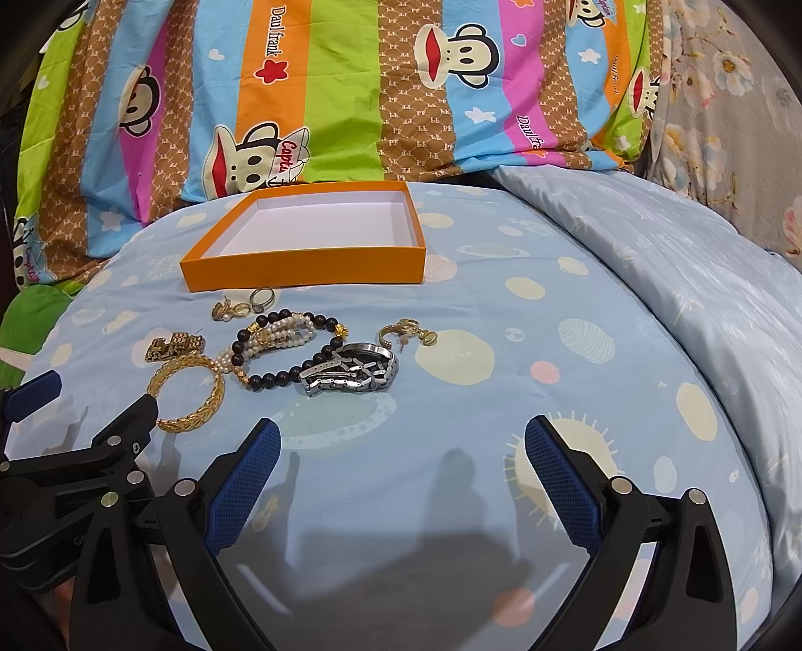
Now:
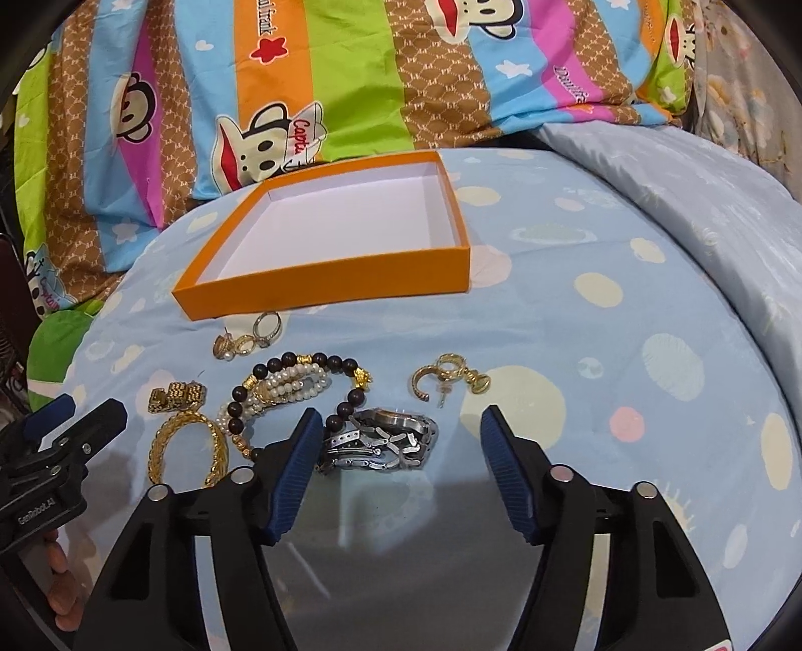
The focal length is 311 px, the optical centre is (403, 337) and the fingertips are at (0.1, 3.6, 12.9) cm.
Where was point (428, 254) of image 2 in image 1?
[394, 250]
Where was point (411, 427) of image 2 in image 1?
[380, 353]
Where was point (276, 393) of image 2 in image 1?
[274, 337]
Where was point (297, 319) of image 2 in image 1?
[287, 294]
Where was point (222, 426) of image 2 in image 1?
[222, 365]
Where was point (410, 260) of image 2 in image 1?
[379, 253]
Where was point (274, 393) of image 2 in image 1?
[272, 337]
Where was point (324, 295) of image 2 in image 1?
[309, 278]
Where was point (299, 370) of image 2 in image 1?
[295, 319]
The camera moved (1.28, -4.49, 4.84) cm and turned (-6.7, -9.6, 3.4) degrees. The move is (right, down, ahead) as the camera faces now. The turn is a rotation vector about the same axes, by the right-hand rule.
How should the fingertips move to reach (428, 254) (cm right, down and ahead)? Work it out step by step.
In image 1: (394, 250)
Lens distortion: small
With the camera's turn undone = (394, 250) rotated by (6.7, 9.6, -3.4) degrees = (441, 207)
Shift in y = 207 - 254 = -47 px
Pixels from centre = 207 - 337 = -130 px
Depth = (focal length * move down - pixels from centre * move ahead) / shift = (311 * (-4.49) - (-130) * 4.84) / (-47) = (-1396.39 - (-629.2)) / (-47) = -767.19 / (-47) = 16.3 cm
Right of the camera = (x - centre x) * depth / focal length = (428 - 403) * 16.3 / 311 = 1.3 cm
Down from the camera = (y - centre y) * depth / focal length = (254 - 337) * 16.3 / 311 = -4.4 cm
From the fingertips = (right, down, depth) - fingertips = (1.3, -4.4, 16.3) - (0.1, 3.6, 12.9) = (1.2, -8.0, 3.4) cm
Between the fingers? no
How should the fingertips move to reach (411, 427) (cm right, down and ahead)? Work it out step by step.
In image 1: (380, 353)
Lens distortion: small
With the camera's turn undone = (380, 353) rotated by (6.7, 9.6, -3.4) degrees = (432, 316)
Shift in y = 316 - 427 = -111 px
Pixels from centre = 316 - 337 = -21 px
Depth = (focal length * move down - pixels from centre * move ahead) / shift = (311 * (-4.49) - (-21) * 4.84) / (-111) = (-1396.39 - (-101.64)) / (-111) = -1294.75 / (-111) = 11.7 cm
Right of the camera = (x - centre x) * depth / focal length = (411 - 403) * 11.7 / 311 = 0.3 cm
Down from the camera = (y - centre y) * depth / focal length = (427 - 337) * 11.7 / 311 = 3.4 cm
From the fingertips = (right, down, depth) - fingertips = (0.3, 3.4, 11.7) - (0.1, 3.6, 12.9) = (0.2, -0.2, -1.2) cm
Between the fingers? yes
